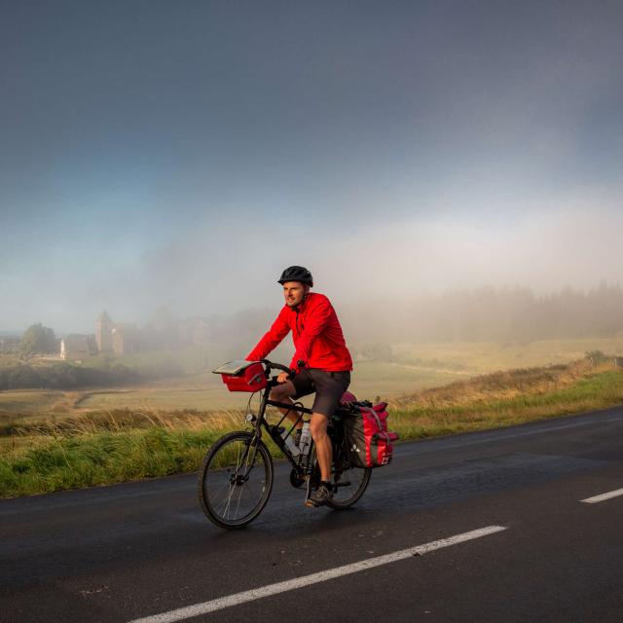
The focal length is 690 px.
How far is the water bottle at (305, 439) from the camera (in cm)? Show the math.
Opposite edges: (308, 422), (303, 455)
Real size ≈ 31.9 cm
Apparent size = √((308 - 303)² + (455 - 422)²) = 33 px
Distance from the camera = focal length × real size / apparent size = 690 × 31.9 / 33 = 667.0 cm
